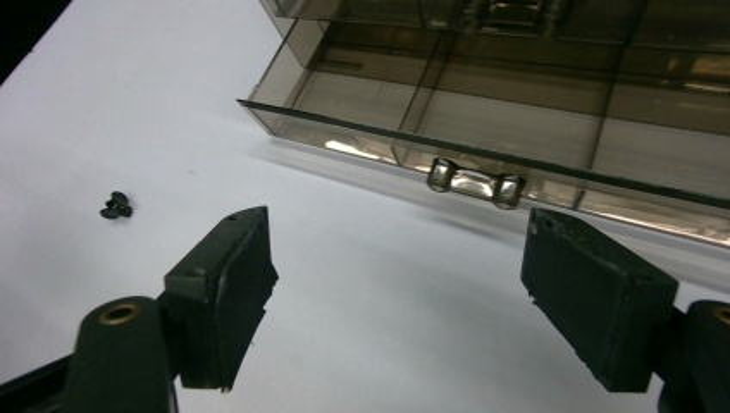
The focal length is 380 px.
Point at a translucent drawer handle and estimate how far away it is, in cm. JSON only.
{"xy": [494, 188], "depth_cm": 13.6}
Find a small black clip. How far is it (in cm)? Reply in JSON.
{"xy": [117, 209], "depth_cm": 20.7}
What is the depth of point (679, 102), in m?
0.143
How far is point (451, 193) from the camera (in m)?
0.159
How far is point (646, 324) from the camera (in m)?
0.065
